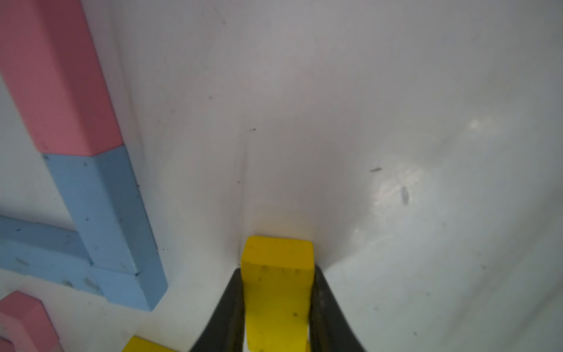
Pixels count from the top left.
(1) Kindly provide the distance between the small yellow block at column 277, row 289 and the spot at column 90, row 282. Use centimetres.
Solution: About 11.2 cm, straight-line.
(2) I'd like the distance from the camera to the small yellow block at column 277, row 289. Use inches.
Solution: I'd estimate 3.2 in.
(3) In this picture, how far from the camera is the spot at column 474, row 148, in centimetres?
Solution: It's 6.3 cm away.
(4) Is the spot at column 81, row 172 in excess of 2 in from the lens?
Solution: yes
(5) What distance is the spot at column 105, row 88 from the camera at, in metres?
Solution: It's 0.077 m away.
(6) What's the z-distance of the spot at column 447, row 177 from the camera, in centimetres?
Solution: I'd say 6.8 cm.
